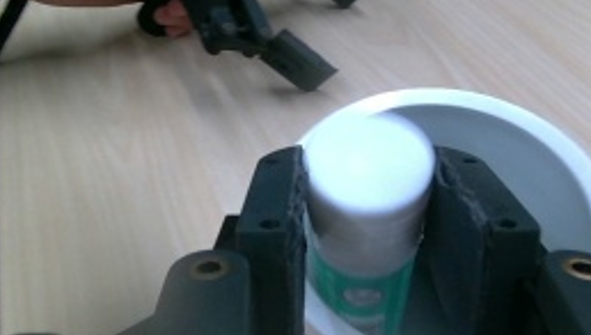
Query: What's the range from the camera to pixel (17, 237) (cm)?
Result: 25.6 cm.
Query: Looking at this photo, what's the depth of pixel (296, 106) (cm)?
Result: 29.1 cm.
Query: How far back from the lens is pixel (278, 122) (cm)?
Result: 28.3 cm.
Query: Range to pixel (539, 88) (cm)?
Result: 27.4 cm.
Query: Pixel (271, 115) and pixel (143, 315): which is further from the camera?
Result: Pixel (271, 115).
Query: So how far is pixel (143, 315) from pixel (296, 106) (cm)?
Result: 13.9 cm.
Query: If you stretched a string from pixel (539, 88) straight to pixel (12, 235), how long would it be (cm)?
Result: 29.2 cm.
